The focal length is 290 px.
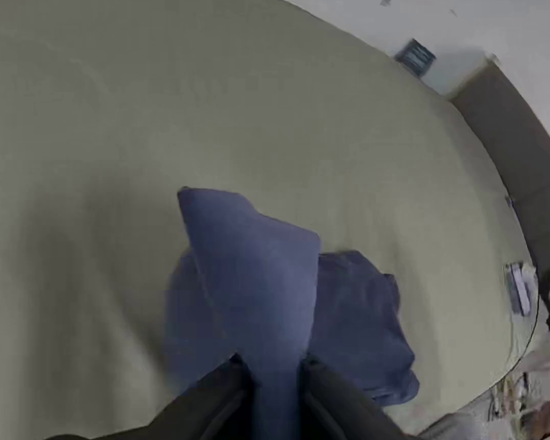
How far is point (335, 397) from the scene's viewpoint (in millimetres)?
70

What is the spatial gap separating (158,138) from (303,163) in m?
0.194

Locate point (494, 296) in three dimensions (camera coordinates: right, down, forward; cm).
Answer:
(51.4, 17.7, 53.1)

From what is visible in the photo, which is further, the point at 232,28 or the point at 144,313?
the point at 232,28

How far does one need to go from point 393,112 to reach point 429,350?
0.555 metres

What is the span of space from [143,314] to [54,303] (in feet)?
0.255

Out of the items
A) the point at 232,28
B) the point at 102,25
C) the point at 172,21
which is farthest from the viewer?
the point at 232,28

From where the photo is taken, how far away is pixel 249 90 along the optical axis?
414mm

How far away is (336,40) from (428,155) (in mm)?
432

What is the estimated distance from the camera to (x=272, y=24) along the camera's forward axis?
0.597 m

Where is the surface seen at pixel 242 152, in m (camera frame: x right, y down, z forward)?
(-0.040, -0.084, 0.348)

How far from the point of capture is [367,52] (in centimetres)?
83.6

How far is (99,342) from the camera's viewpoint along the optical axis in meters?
0.189

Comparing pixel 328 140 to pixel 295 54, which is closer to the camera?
pixel 328 140

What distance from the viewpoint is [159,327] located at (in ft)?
0.713

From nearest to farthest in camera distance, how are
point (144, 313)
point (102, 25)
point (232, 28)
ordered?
point (144, 313), point (102, 25), point (232, 28)

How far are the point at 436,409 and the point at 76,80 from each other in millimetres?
669

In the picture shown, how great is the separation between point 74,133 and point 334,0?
38.54 inches

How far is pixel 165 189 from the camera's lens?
0.276 m

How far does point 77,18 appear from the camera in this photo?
320mm

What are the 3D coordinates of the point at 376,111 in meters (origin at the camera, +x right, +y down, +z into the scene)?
(0.232, -0.251, 0.607)

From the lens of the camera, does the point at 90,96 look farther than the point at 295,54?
No

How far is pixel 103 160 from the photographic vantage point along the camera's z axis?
0.836 ft
